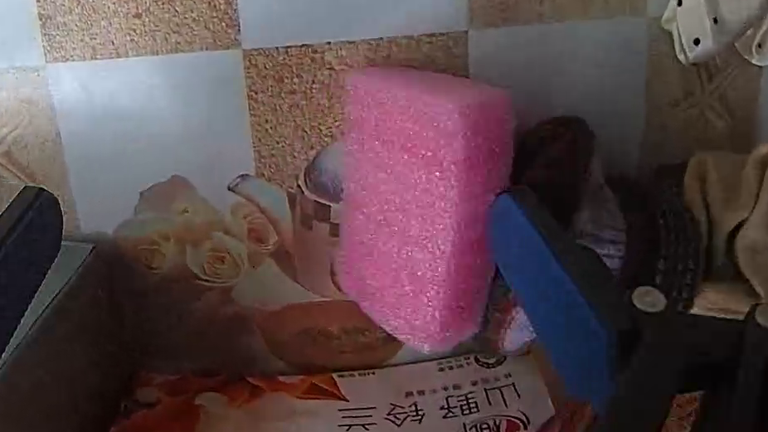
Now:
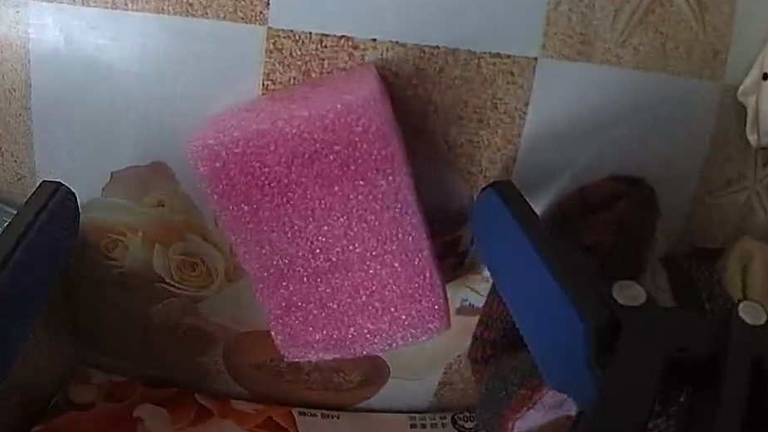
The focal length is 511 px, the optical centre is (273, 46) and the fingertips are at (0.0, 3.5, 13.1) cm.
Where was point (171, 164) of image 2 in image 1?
[187, 175]
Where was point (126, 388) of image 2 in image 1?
[184, 383]
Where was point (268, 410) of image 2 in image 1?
[310, 378]
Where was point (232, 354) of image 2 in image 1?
[268, 332]
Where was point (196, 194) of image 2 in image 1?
[212, 196]
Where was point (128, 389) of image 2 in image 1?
[185, 383]
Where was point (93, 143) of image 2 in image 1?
[119, 170]
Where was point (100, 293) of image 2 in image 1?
[146, 301]
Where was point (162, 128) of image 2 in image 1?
[173, 147]
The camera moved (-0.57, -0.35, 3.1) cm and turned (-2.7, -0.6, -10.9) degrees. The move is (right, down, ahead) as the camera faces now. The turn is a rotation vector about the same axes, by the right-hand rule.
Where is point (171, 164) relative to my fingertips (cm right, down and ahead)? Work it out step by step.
Match in image 1: (187, 175)
Lens distortion: small
Corrected for the turn = (187, 175) rotated by (2.7, 0.6, 10.9) degrees = (173, 132)
Disparity in y = 132 − 164 = -32 px
Pixels from centre = 132 − 46 = 86 px
Depth = (focal length × move down − pixels from centre × move ahead) / disparity = (511 × (-0.35) − 86 × 3.1) / (-32) = (-178.85 − 266.6) / (-32) = -445.45 / (-32) = 13.9 cm
Right of the camera ≈ -2.9 cm
Down from the camera ≈ 3.3 cm
Offset = (right, down, depth) − fingertips = (-2.9, 3.3, 13.9) − (0.0, 3.5, 13.1) = (-2.9, -0.2, 0.8) cm
Is that point where the fingertips would close? maybe
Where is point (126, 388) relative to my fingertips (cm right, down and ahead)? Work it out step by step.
Match in image 1: (184, 383)
Lens distortion: too large to triangulate
Depth ≈ 14.7 cm
Right of the camera ≈ -5.3 cm
Down from the camera ≈ 12.2 cm
Offset = (right, down, depth) − fingertips = (-5.3, 12.2, 14.7) − (0.0, 3.5, 13.1) = (-5.3, 8.7, 1.6) cm
Is that point where the fingertips would close? no
